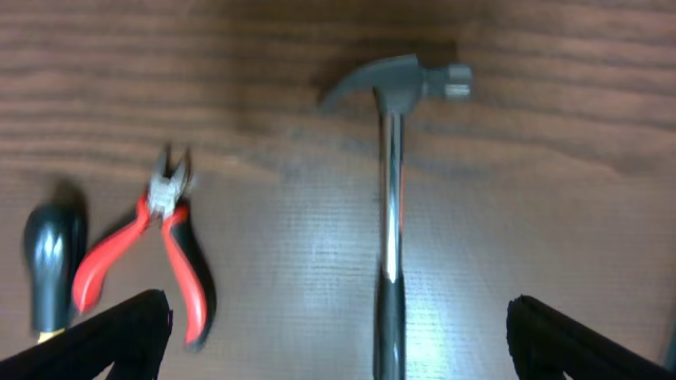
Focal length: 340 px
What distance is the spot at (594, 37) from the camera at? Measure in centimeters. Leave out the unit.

15

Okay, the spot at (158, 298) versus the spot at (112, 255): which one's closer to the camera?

spot at (158, 298)

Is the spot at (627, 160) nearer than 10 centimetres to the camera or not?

No

